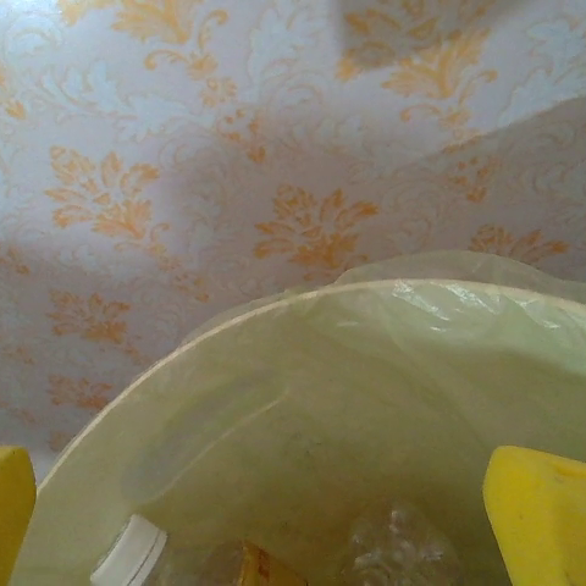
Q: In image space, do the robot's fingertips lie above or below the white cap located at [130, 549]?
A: Above.
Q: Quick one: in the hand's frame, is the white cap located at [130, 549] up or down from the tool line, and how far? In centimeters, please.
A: Down: 10 cm.
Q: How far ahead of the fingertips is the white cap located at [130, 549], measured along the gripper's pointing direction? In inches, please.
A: 2 in.
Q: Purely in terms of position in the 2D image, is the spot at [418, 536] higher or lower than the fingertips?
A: Lower.
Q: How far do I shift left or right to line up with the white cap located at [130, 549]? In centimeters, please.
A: Left: 5 cm.
